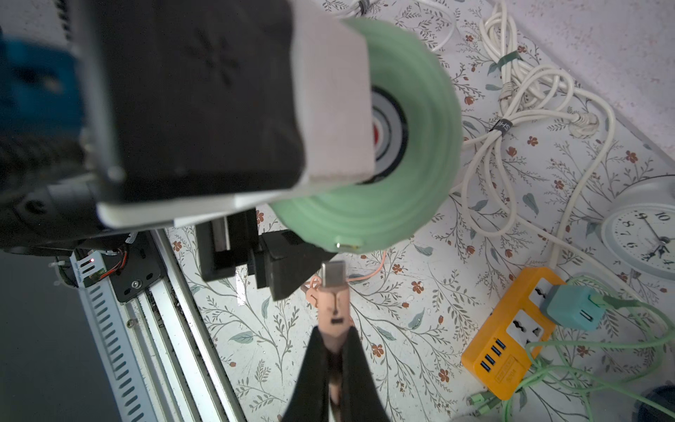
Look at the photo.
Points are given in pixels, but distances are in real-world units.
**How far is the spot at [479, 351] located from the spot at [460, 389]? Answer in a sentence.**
The 3D distance between the spot at [479, 351] and the spot at [460, 389] comes to 5.8 centimetres.

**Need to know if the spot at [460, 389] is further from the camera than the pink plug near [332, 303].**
yes

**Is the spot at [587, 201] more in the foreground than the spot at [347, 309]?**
no

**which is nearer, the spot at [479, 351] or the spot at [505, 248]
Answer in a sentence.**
From the camera's viewpoint, the closer of the spot at [479, 351] and the spot at [505, 248] is the spot at [479, 351].

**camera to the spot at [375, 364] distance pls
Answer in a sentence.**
From where the picture was taken, the spot at [375, 364] is about 31.4 centimetres away.

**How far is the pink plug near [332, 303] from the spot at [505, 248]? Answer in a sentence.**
The distance separating the pink plug near [332, 303] and the spot at [505, 248] is roughly 36.5 centimetres.

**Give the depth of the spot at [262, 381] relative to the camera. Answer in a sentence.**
The spot at [262, 381] has a depth from the camera of 31.5 centimetres.

